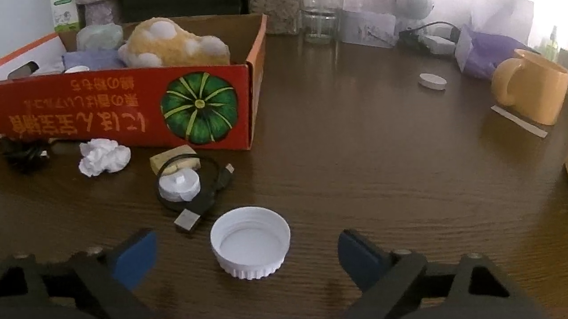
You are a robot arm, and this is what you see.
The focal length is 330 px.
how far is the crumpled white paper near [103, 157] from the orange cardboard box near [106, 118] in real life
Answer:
About 0.041 metres apart.
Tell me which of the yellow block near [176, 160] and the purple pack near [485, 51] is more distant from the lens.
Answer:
Probably the purple pack.
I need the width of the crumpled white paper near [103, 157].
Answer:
Around 0.026 metres, I'd say.
